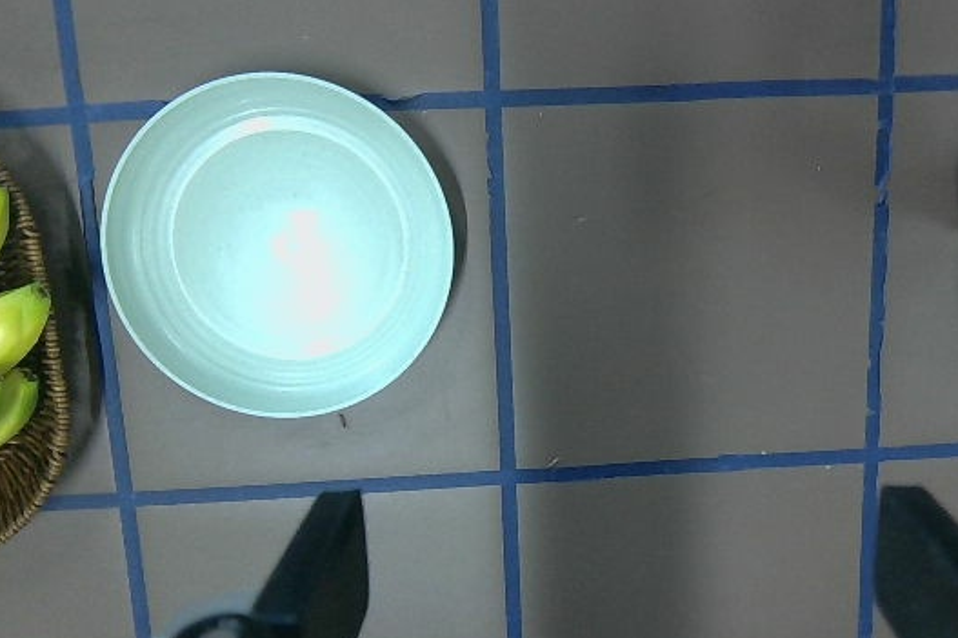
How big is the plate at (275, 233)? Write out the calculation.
Real size ≈ 19.4 cm
Edges: (102, 245), (451, 245)
Size in pixels = 451 − 102 = 349 px
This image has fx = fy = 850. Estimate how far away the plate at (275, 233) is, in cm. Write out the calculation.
Distance from the camera = focal length × real size / size in pixels = 850 × 19.4 / 349 = 47.2 cm
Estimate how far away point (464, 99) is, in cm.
49.9
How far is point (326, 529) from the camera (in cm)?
12.7
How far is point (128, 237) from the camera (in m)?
0.479
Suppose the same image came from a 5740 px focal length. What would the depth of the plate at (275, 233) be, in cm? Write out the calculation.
Distance from the camera = focal length × real size / size in pixels = 5740 × 19.4 / 349 = 319.1 cm
